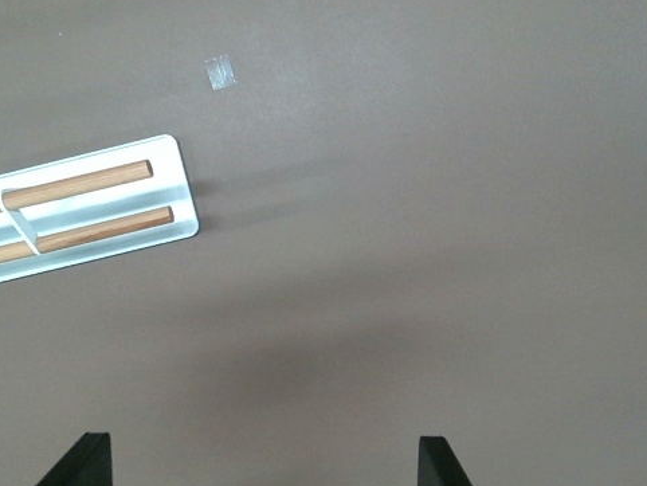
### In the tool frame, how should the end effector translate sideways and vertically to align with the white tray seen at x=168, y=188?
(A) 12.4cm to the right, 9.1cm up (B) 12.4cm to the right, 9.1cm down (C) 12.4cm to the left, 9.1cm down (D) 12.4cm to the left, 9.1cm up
D

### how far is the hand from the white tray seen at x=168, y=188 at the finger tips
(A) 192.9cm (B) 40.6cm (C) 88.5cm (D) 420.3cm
B

